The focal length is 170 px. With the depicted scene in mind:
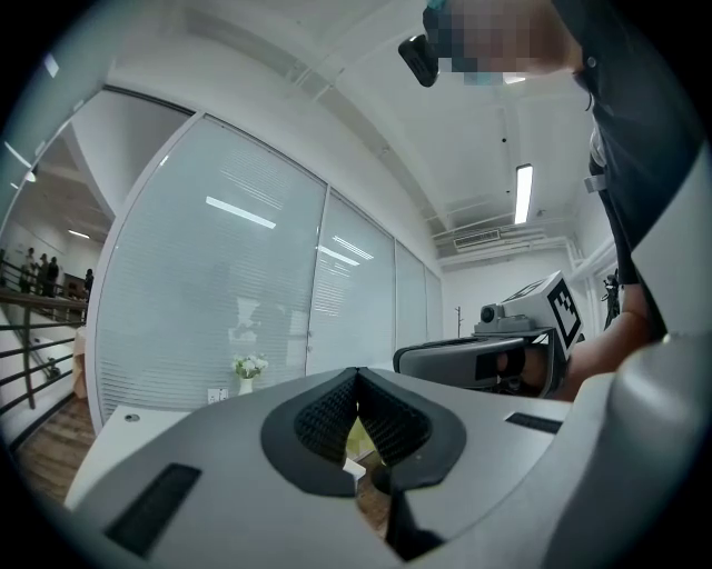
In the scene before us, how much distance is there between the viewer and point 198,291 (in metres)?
0.593

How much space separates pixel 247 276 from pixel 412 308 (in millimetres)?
1890

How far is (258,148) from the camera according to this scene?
84.5 centimetres

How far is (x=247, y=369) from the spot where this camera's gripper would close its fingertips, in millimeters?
709

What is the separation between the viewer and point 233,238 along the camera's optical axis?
73.5 centimetres

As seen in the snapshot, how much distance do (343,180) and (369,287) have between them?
1039 mm

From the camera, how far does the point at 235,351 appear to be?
0.676 metres

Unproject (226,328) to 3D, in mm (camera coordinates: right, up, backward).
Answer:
(-607, -199, -666)

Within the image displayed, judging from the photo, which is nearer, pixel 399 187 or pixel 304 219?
pixel 304 219

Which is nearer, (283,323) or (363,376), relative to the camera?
(363,376)

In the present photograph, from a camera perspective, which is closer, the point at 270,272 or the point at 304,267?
the point at 270,272

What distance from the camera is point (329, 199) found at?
128.7 cm

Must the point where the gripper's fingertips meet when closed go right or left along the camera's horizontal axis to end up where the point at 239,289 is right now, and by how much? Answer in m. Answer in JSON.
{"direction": "left", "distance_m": 0.583}

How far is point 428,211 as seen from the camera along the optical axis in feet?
9.665

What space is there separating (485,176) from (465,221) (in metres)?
1.129

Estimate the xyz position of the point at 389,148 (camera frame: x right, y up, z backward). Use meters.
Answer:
(0.462, 1.864, -1.871)

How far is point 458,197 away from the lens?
2423 mm

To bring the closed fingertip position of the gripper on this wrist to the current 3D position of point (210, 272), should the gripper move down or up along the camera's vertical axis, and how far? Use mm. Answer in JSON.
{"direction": "up", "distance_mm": 116}

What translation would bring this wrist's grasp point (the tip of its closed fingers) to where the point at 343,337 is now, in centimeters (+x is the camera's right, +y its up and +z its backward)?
(-9.8, -31.8, -107.6)

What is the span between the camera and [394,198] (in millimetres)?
2210

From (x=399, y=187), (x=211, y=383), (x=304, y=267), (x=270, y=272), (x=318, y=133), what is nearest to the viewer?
(x=211, y=383)

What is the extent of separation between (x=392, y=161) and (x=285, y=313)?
8.113 feet

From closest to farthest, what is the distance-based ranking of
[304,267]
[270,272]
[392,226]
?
[270,272] → [304,267] → [392,226]

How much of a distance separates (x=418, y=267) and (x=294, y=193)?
2.061 metres

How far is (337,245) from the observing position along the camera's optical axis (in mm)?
1280

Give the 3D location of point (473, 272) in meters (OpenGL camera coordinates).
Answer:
(2.589, 0.295, -3.259)

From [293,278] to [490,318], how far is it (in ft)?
3.188
